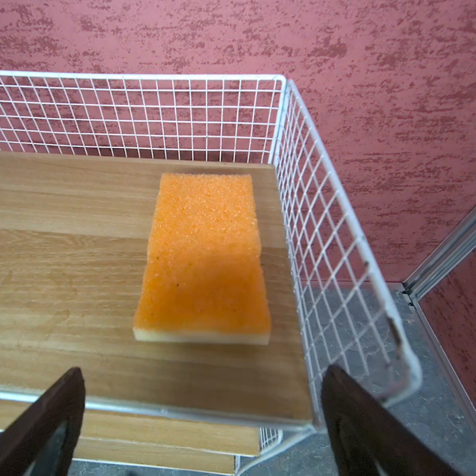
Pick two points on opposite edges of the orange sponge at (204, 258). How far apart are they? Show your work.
Physical size: about 6.4 cm
Opposite edges: (147, 257), (259, 259)
Size in the image = sqrt((259 - 147)^2 + (259 - 257)^2) = 112 px
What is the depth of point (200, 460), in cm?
42.3
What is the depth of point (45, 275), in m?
0.171
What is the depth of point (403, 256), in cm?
59.2
